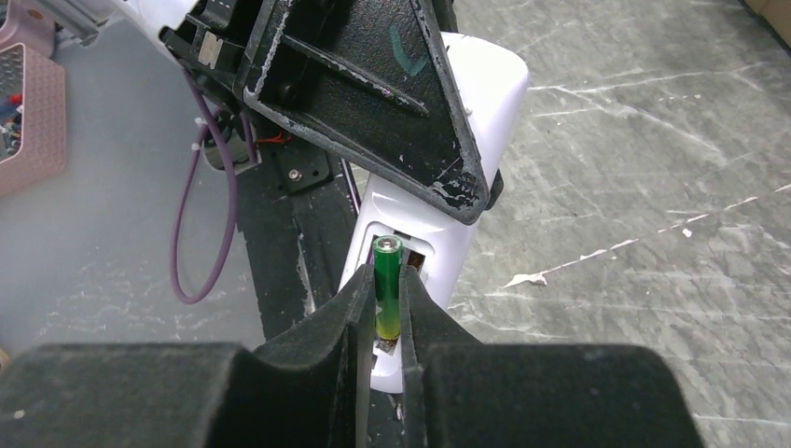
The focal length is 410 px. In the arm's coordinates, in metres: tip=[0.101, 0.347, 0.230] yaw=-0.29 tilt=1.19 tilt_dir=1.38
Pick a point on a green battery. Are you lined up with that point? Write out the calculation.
Green battery: at (388, 281)
Going straight down, the gripper lands at: (454, 318)
Gap right in the picture ≈ 0.003 m
Gap up in the picture ≈ -0.004 m
Picture right, in the arm's axes = (cos(yaw), sin(yaw)) = (cos(-0.29), sin(-0.29)) = (0.958, -0.286)
Picture up, in the arm's axes = (-sin(yaw), cos(yaw)) = (0.286, 0.958)
Move = gap right * picture right + gap up * picture up = 0.003 * (0.958, -0.286) + (-0.004) * (0.286, 0.958) = (0.002, -0.005) m
Target = tip + move = (0.101, 0.347) + (0.002, -0.005) = (0.103, 0.342) m
Distance to move = sqrt(0.002^2 + (-0.005)^2) = 0.005 m
Lined up (within 0.02 m)? 0.005 < 0.02, so yes
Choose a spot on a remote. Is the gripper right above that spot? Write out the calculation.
Remote: at (463, 233)
Going straight down, the gripper lands at: (454, 318)
Gap right in the picture ≈ 0.029 m
Gap up in the picture ≈ 0.013 m
Picture right, in the arm's axes = (cos(yaw), sin(yaw)) = (cos(-0.29), sin(-0.29)) = (0.958, -0.286)
Picture up, in the arm's axes = (-sin(yaw), cos(yaw)) = (0.286, 0.958)
Move = gap right * picture right + gap up * picture up = 0.029 * (0.958, -0.286) + 0.013 * (0.286, 0.958) = (0.032, 0.004) m
Target = tip + move = (0.101, 0.347) + (0.032, 0.004) = (0.133, 0.351) m
Distance to move = sqrt(0.032^2 + 0.004^2) = 0.032 m
Lined up (within 0.02 m)? 0.032 >= 0.02, so no
